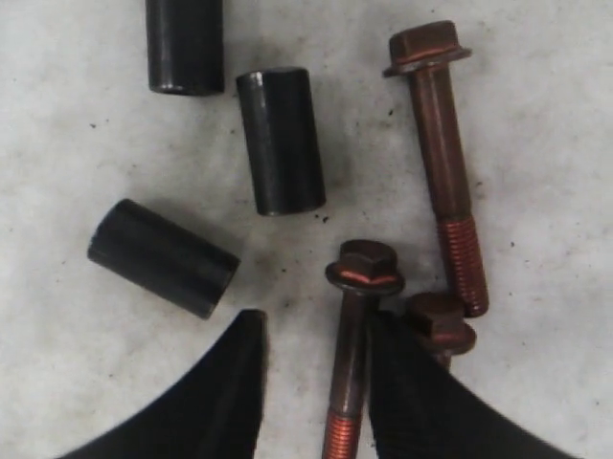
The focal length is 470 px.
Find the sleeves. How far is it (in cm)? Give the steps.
Location: (164, 256)
Opposite edges: (100, 224), (224, 290)
Span in the image = √((224 − 100)² + (290 − 224)²) = 140 px
Actual span ≈ 3.3 cm
Distance from the camera = focal length × actual span ÷ span in the image = 470 × 3.3 ÷ 140 = 11.1 cm
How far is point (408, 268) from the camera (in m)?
0.13
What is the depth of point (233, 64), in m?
0.12
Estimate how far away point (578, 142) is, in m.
0.12
